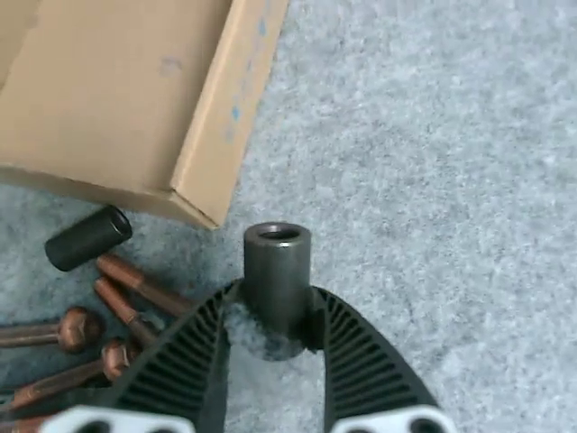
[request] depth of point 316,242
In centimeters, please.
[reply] About 18.6 centimeters from the camera.
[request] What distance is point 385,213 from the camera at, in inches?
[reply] 7.3 inches or so.
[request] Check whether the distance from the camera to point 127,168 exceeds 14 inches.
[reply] No.
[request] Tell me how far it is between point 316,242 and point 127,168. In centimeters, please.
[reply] ~10.2 centimeters
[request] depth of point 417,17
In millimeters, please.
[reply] The camera is 209 millimeters from point 417,17.
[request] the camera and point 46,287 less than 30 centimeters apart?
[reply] Yes.
